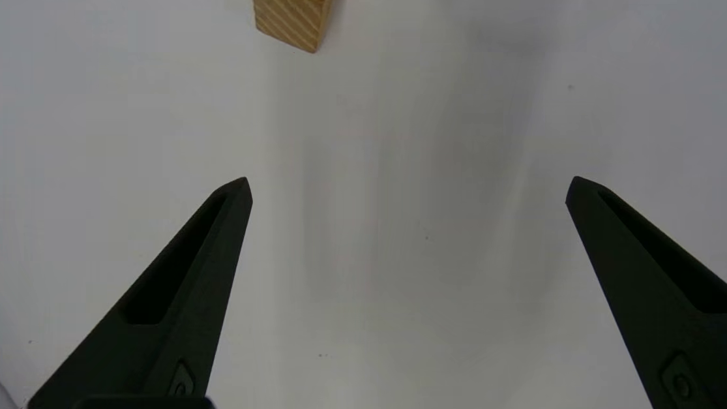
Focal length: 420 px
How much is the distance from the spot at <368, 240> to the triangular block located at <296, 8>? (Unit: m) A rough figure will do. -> roughly 0.12 m
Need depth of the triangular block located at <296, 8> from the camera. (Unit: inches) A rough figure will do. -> 6 in, roughly.
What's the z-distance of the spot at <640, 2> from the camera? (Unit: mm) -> 147 mm from the camera.
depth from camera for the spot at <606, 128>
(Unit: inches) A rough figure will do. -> About 7 in.
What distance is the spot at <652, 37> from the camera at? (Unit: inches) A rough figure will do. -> It's roughly 6 in from the lens.
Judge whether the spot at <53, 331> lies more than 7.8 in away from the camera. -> Yes.
